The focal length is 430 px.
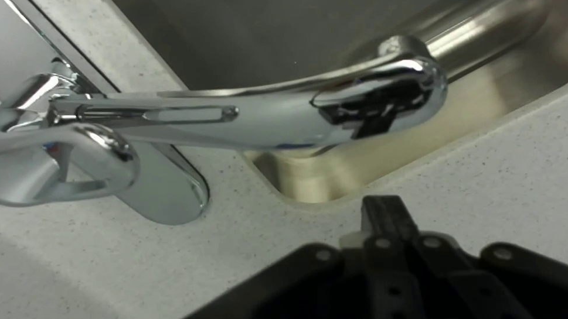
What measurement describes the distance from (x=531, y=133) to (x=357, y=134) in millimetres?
234

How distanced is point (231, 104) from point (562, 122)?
270 millimetres

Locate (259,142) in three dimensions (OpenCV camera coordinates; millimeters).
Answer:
(-9, -7, 168)

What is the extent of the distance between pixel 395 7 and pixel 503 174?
0.627ft

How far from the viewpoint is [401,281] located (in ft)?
0.326

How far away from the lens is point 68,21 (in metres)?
0.270

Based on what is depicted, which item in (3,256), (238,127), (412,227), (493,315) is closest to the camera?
(493,315)

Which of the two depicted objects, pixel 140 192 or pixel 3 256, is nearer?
pixel 140 192

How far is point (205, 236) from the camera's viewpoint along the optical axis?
0.372 metres

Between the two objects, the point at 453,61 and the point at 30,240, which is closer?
the point at 30,240

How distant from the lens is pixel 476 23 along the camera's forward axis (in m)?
0.406

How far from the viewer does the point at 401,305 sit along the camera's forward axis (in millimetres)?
91

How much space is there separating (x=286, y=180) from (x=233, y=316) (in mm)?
298

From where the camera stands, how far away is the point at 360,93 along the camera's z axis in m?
0.142

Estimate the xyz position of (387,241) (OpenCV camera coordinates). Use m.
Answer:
(0.031, 0.024, 0.126)

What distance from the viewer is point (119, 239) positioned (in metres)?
0.371

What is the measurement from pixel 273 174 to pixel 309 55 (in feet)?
0.448

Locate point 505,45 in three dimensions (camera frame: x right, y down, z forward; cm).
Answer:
(20.5, -10.5, 39.4)

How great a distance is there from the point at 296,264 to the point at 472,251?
0.325 m

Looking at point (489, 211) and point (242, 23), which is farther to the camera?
point (242, 23)

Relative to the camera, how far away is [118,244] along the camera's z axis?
0.374 meters

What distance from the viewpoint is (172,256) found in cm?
38.4

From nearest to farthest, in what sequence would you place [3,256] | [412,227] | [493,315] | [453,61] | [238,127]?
[493,315], [412,227], [238,127], [3,256], [453,61]
